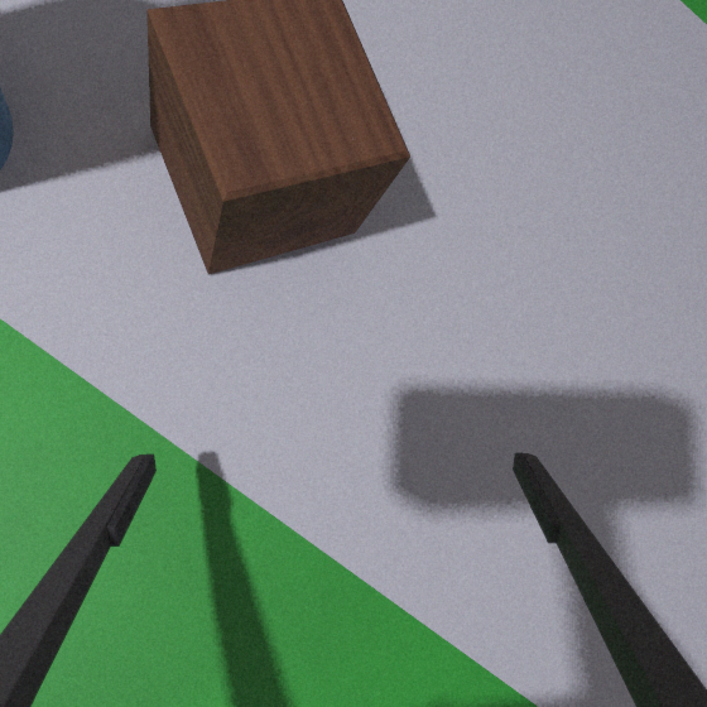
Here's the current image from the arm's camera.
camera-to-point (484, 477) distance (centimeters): 18
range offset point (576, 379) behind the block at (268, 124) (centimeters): 7
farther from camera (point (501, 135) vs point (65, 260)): point (501, 135)
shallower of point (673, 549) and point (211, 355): point (211, 355)
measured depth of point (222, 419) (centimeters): 17
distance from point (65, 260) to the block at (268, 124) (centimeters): 7
